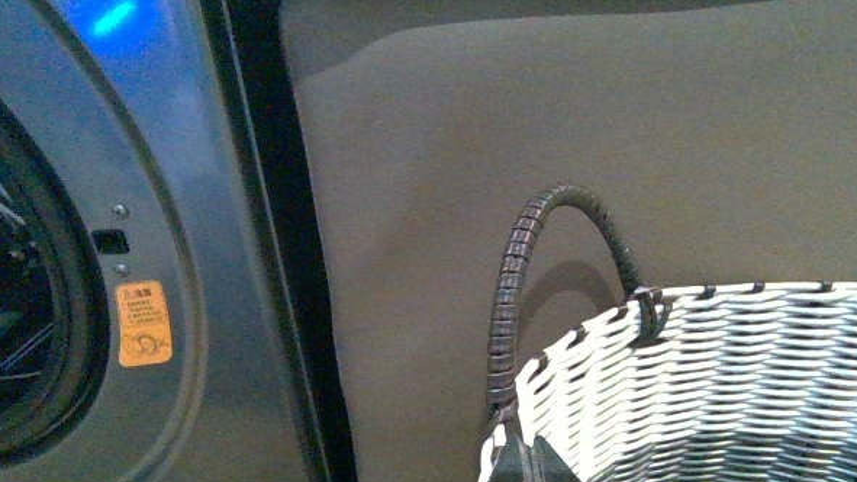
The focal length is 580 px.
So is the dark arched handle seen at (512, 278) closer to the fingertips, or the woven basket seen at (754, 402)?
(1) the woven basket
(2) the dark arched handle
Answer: 2
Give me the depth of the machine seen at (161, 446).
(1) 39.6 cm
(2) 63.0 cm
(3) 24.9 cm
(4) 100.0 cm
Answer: 1
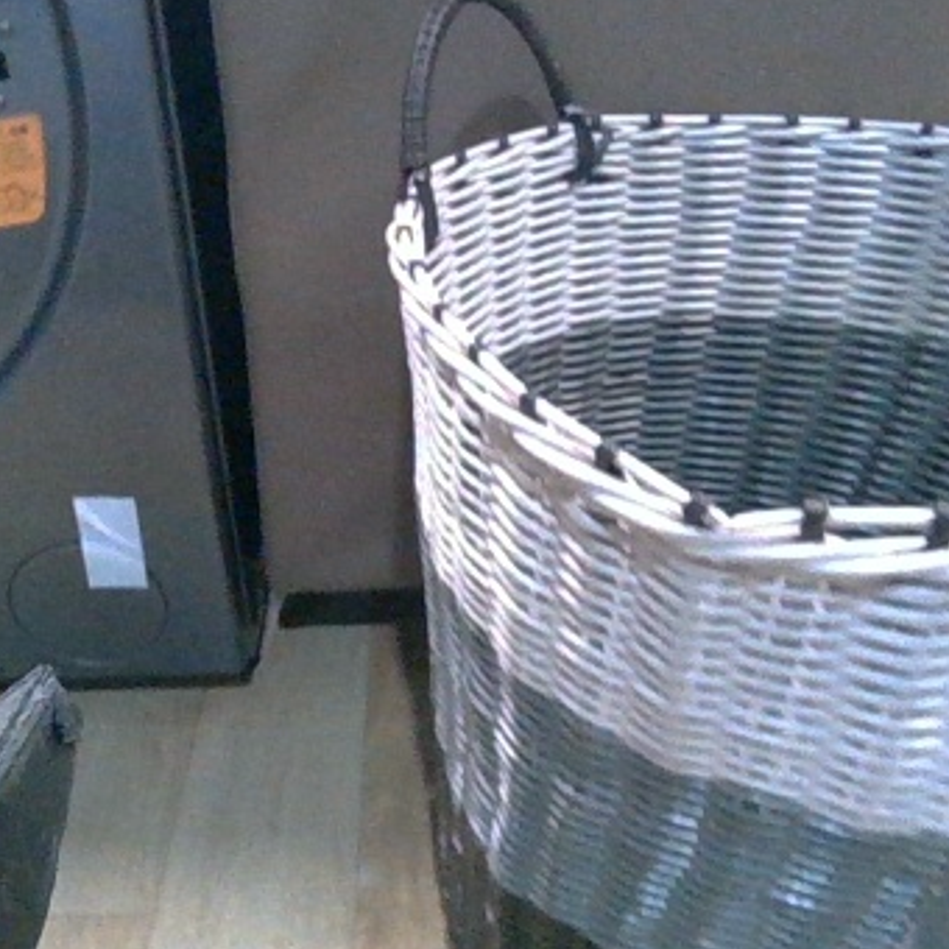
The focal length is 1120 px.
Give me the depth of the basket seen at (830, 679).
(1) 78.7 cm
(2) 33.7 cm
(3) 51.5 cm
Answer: 2
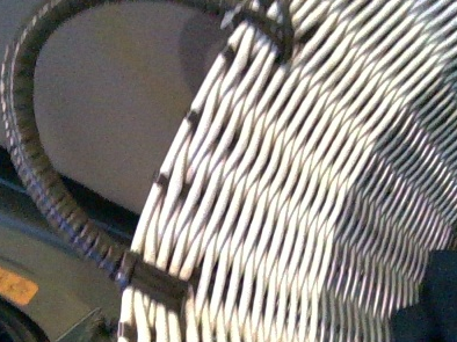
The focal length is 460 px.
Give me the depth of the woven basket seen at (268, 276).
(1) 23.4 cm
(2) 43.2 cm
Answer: 1
